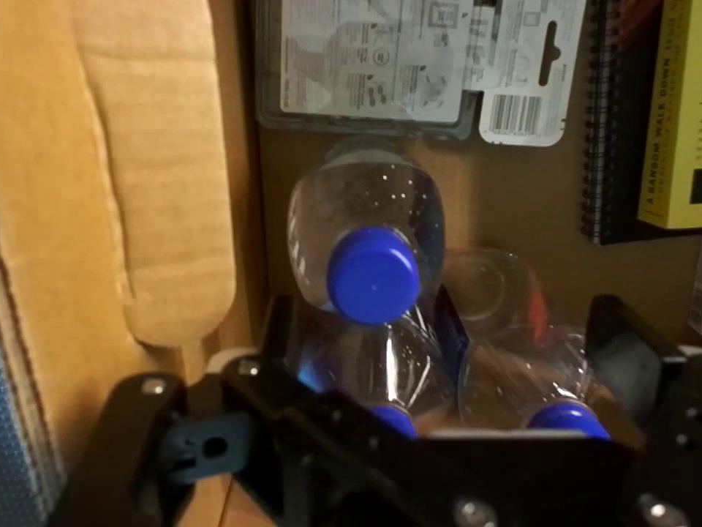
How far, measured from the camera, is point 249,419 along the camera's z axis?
4.21 inches

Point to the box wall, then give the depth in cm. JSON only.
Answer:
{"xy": [36, 147], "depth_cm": 10.0}

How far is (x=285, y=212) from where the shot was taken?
1.116 feet

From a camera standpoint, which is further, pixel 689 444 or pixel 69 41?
pixel 69 41

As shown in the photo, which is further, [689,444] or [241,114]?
[241,114]

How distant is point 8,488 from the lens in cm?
141.7

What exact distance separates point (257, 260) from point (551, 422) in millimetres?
192

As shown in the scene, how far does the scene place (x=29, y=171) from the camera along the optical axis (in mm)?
97

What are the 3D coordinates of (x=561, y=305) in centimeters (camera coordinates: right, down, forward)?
(14.1, 2.8, 36.1)

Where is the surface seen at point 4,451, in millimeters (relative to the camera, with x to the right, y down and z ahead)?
(-896, 487, 1378)

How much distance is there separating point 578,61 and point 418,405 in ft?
0.727

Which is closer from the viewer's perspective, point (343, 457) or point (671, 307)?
point (343, 457)

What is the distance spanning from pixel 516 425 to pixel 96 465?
0.581 feet

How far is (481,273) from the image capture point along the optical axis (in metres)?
0.329

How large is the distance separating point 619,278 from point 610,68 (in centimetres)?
13.3

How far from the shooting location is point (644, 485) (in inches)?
2.94

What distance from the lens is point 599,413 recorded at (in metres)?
0.287

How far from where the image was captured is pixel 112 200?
0.129 meters
